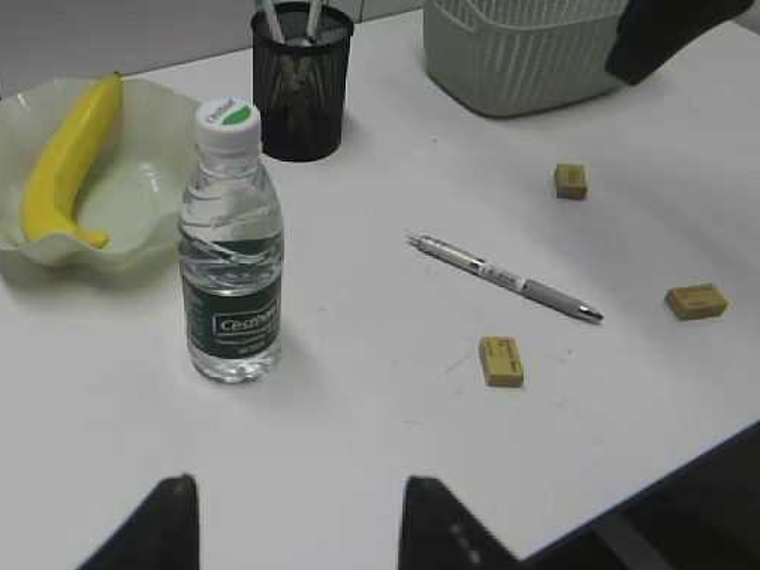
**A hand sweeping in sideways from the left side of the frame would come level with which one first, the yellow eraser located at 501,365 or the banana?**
the banana

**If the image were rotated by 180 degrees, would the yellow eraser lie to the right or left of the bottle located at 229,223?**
left

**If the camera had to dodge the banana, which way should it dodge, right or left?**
right

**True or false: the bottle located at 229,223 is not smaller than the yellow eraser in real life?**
true

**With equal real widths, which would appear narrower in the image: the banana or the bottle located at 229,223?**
the banana

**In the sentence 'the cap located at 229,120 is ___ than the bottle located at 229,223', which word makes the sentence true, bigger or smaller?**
smaller

